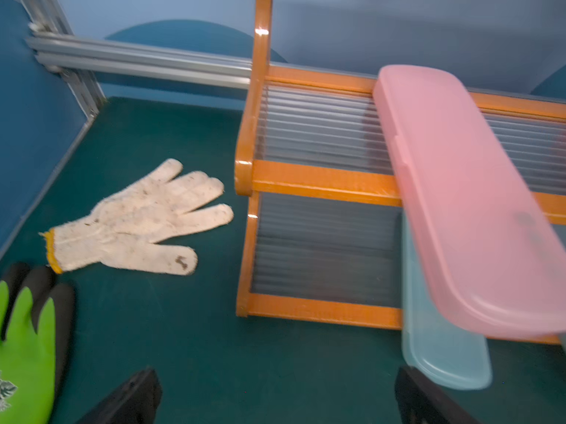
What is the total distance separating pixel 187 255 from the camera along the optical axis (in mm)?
285

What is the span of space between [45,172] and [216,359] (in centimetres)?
38.3

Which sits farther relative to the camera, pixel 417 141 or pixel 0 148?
pixel 0 148

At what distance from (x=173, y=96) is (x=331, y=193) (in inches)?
16.20

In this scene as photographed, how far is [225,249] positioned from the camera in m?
0.301

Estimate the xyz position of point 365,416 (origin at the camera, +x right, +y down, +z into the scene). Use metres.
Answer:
(0.077, 0.177, 0.219)

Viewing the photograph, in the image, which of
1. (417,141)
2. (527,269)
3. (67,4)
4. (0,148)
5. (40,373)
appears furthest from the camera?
(67,4)

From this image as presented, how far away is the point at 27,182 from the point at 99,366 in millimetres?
289

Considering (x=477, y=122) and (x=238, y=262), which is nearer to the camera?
(x=477, y=122)

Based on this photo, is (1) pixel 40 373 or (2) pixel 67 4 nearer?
(1) pixel 40 373

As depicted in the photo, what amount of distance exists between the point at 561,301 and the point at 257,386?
0.220 meters

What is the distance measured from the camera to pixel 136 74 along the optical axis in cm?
39.1

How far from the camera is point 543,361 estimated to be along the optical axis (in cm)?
26.6

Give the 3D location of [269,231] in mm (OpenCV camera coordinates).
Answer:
(-18, 24, 309)

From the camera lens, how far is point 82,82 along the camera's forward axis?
1.409 ft

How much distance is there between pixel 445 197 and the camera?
14.8 centimetres

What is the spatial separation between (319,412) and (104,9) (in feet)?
1.823

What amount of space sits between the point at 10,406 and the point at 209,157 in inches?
12.63

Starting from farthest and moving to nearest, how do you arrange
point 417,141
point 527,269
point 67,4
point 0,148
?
1. point 67,4
2. point 0,148
3. point 417,141
4. point 527,269

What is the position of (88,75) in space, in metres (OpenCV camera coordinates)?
(-0.331, -0.217, 0.431)

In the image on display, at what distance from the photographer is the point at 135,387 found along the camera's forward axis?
0.074 meters

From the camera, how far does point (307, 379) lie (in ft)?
0.755

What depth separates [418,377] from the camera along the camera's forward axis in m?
0.081
